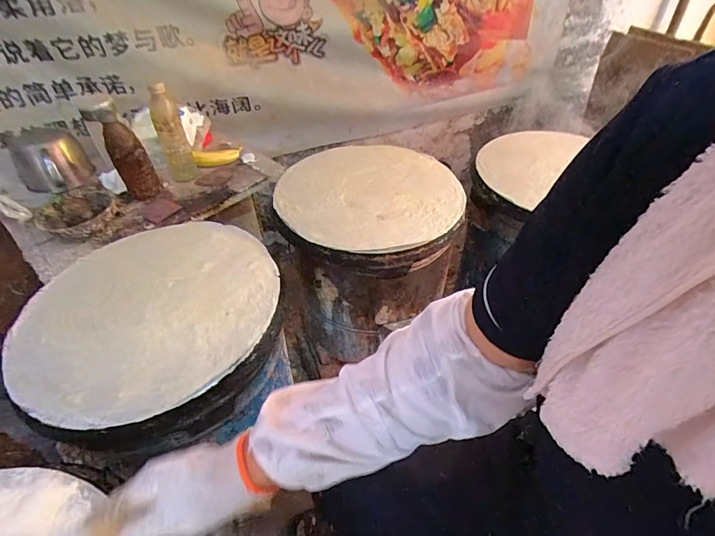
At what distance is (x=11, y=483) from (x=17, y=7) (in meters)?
1.090

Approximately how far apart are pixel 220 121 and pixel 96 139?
1.060 ft

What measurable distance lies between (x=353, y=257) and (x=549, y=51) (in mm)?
1361

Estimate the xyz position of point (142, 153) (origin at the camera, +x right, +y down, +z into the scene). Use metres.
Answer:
(-0.462, -0.247, 0.856)

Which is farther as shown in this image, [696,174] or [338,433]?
[338,433]

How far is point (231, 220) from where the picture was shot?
1.032 meters

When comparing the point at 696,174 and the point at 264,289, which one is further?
the point at 264,289

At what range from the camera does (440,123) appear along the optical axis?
4.866ft

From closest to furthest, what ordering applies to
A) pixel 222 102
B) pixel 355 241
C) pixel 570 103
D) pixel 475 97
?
pixel 355 241 → pixel 222 102 → pixel 475 97 → pixel 570 103

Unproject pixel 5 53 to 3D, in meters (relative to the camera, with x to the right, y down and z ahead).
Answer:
(-0.902, -0.550, 1.019)

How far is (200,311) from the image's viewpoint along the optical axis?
58.7cm

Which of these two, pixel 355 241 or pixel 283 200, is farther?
pixel 283 200

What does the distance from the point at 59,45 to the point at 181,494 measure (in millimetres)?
1177

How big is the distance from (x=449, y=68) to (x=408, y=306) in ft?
3.151

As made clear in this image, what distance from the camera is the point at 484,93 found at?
1489 mm

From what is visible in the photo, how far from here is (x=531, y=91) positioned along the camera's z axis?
1574mm

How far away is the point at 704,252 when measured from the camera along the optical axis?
0.161 metres

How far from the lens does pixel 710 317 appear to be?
15.7 cm

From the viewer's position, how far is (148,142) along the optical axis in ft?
3.217

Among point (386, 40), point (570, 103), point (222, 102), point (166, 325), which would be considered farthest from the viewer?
point (570, 103)

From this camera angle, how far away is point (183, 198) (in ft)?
3.060

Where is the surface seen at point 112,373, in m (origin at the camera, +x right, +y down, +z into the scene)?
(-0.322, 0.139, 0.523)

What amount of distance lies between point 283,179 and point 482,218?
46.8cm
